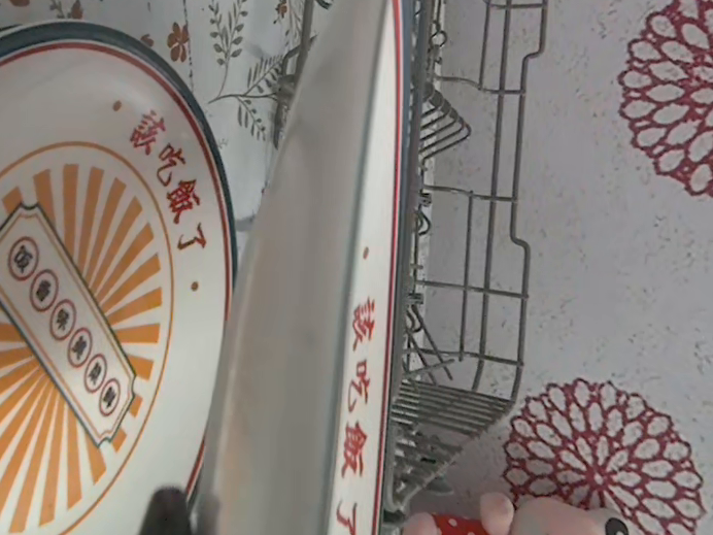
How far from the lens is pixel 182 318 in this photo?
9.75 inches

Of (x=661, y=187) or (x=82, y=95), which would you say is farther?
(x=661, y=187)

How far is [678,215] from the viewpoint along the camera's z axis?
0.72 metres

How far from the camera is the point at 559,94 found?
2.439ft

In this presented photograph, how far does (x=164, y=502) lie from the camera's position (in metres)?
0.08

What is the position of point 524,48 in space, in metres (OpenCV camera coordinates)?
(0.174, -0.222, 0.751)

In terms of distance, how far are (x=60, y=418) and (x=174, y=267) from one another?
60 millimetres

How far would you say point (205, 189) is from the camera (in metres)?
0.24

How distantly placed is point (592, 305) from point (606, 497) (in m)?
0.16

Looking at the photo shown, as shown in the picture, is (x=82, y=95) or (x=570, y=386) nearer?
(x=82, y=95)

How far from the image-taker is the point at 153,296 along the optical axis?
0.760ft

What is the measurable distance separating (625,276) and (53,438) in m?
0.64

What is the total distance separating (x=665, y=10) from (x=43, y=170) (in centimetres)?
69.3

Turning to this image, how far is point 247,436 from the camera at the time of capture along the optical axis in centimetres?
7.2

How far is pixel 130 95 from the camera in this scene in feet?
0.64

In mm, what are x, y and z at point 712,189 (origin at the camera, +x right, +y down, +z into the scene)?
(322, -76, 706)
